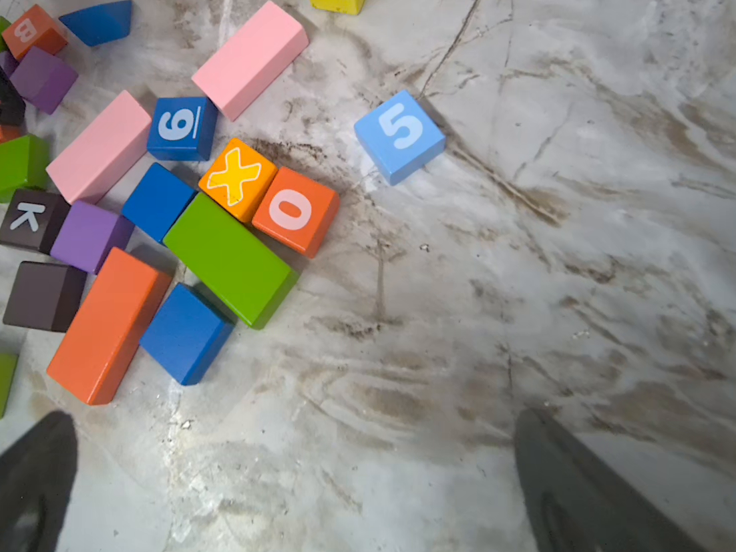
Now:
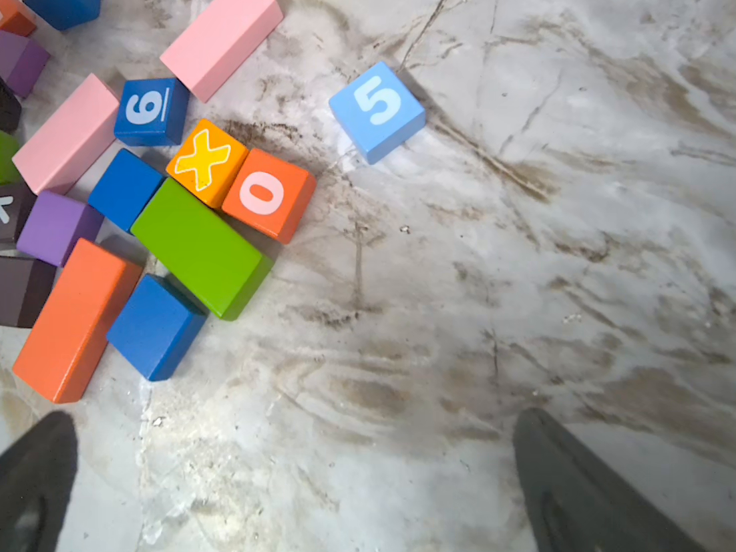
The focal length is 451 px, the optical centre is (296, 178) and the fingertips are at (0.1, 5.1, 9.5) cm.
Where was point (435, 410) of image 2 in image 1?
[452, 418]
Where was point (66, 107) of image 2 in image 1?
[99, 121]
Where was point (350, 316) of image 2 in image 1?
[373, 328]
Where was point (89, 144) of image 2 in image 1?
[122, 157]
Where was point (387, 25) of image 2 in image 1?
[407, 54]
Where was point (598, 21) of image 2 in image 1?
[604, 59]
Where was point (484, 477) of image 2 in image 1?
[499, 481]
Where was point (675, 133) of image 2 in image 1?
[675, 166]
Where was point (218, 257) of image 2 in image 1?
[248, 269]
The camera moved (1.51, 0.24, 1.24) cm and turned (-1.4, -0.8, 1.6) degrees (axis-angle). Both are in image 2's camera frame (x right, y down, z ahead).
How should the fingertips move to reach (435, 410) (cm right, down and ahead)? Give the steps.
Match in image 1: (452, 418)
Lens distortion: small
With the camera's turn undone = (452, 418) rotated by (1.4, 0.8, -1.6) degrees = (464, 401)
Disparity in x = 464 - 435 = 29 px
Pixels from centre = 464 - 296 = 168 px
Depth = (focal length * move right - pixels from centre * move ahead) / disparity = (451 * 1.51 - 168 * 1.24) / 29 = (681.01 - 208.32) / 29 = 472.69 / 29 = 16.3 cm
Right of the camera: about 5.0 cm
Down from the camera: about 7.9 cm
Offset = (right, down, depth) - fingertips = (5.0, 7.9, 16.3) - (0.1, 5.1, 9.5) = (4.9, 2.8, 6.8) cm
Would closing now pinch that exact spot? no
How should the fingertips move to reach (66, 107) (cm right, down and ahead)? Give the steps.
Match in image 1: (99, 121)
Lens distortion: small
With the camera's turn undone = (99, 121) rotated by (1.4, 0.8, -1.6) degrees = (104, 116)
Disparity in x = 104 - 66 = 38 px
Pixels from centre = 104 - 296 = -192 px
Depth = (focal length * move right - pixels from centre * move ahead) / disparity = (451 * 1.51 - (-192) * 1.24) / 38 = (681.01 - (-238.08)) / 38 = 919.09 / 38 = 24.2 cm
Right of the camera: about -12.3 cm
Down from the camera: about -3.6 cm
Offset = (right, down, depth) - fingertips = (-12.3, -3.6, 24.2) - (0.1, 5.1, 9.5) = (-12.4, -8.7, 14.7) cm
Would closing now pinch that exact spot? no
